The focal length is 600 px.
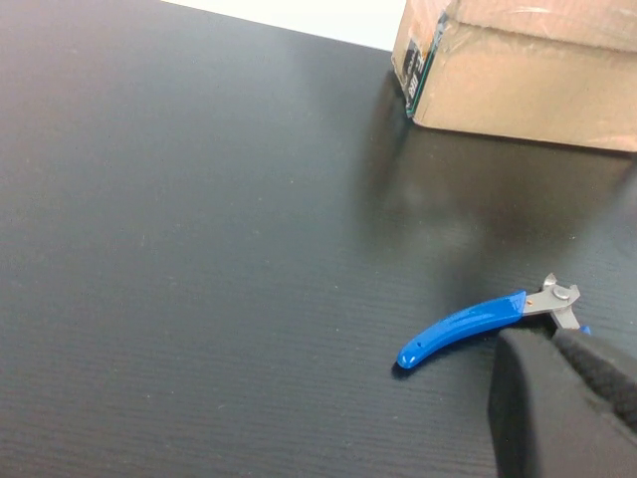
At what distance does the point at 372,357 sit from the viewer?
0.268 meters

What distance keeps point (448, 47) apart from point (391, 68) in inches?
4.55

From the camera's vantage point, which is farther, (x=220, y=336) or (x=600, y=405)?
(x=220, y=336)

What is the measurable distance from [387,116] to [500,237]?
0.137 m

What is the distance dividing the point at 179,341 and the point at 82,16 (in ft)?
1.080

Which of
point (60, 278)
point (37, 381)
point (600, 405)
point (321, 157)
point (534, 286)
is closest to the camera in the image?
point (600, 405)

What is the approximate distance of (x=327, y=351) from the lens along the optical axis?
266 mm

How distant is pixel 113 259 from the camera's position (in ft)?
0.930

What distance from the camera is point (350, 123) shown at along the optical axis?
423 millimetres

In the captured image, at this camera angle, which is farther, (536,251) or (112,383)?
(536,251)

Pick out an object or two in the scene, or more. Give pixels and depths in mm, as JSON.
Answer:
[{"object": "pliers", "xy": [468, 321], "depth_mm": 274}]

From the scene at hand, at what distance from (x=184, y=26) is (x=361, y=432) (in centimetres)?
37.8

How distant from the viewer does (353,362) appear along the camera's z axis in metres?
0.264

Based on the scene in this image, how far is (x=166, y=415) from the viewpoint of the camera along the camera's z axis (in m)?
0.229

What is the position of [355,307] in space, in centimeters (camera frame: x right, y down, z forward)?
(2.0, 2.6, 28.9)

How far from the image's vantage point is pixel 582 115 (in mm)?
431

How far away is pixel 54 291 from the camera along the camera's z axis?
0.864ft

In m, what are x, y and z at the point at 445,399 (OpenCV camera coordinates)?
(0.055, 0.063, 0.258)
